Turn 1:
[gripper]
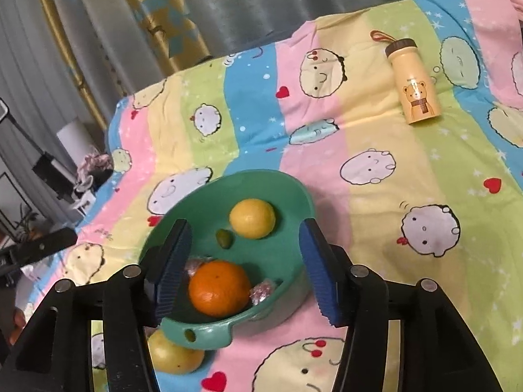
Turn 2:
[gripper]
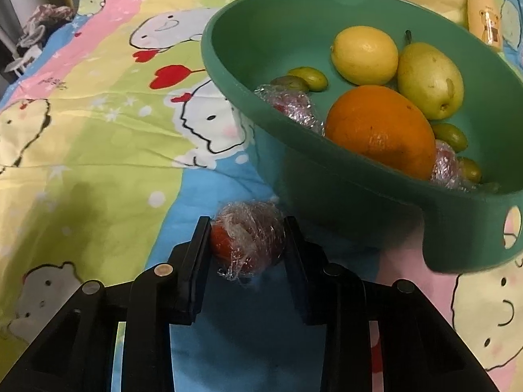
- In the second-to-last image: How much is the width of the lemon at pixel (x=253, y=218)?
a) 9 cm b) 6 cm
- b)
